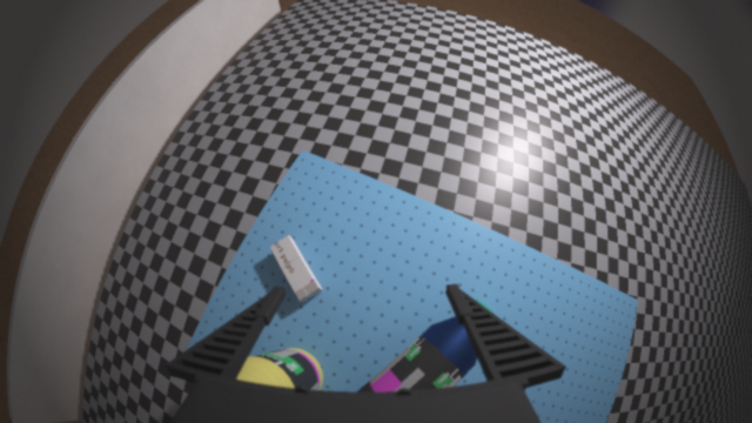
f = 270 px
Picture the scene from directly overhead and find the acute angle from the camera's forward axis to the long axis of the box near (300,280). About 33°.
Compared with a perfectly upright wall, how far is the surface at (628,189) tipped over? About 90°.
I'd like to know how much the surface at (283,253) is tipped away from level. About 0°.
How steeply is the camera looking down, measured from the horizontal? About 67°.
